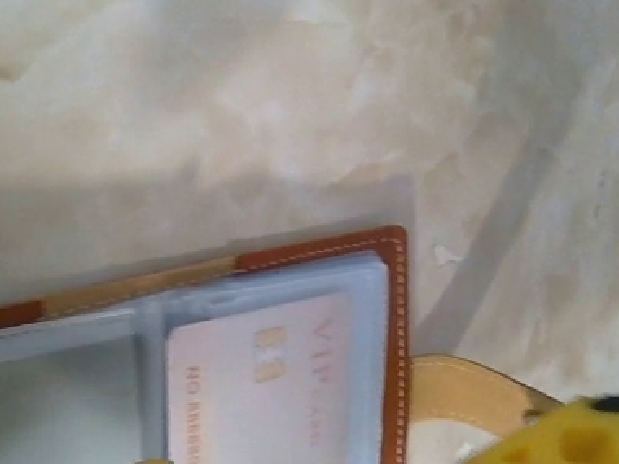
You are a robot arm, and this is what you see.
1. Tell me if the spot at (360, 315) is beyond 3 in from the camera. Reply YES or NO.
YES
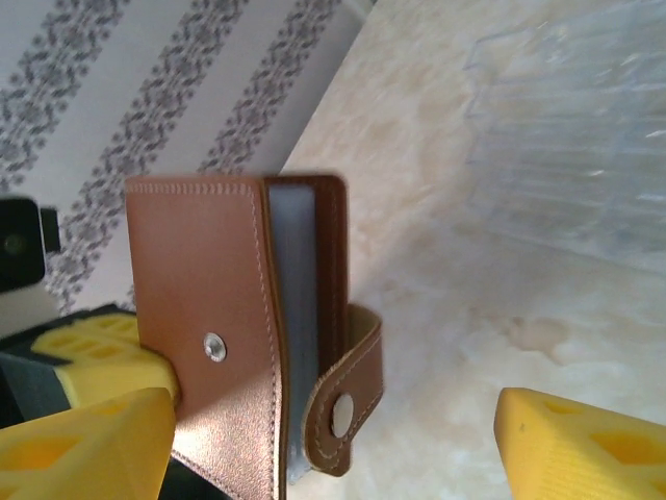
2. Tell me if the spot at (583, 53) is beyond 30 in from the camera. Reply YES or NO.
NO
